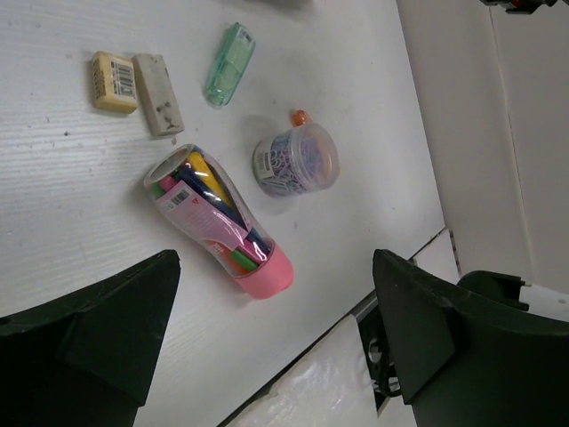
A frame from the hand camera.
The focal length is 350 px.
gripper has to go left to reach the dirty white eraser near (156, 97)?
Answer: Yes.
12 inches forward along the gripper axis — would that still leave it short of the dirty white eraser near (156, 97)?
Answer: No.
